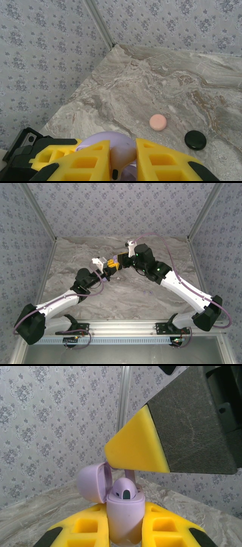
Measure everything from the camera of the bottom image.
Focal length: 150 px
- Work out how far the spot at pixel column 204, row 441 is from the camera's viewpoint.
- 0.063 meters
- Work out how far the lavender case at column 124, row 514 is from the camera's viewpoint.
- 0.069 meters
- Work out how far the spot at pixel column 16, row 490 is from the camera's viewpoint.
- 0.515 meters
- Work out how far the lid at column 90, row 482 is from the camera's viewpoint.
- 0.076 meters
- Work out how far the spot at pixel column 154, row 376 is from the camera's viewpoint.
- 0.722 meters
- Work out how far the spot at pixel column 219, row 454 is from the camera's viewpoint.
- 0.062 meters
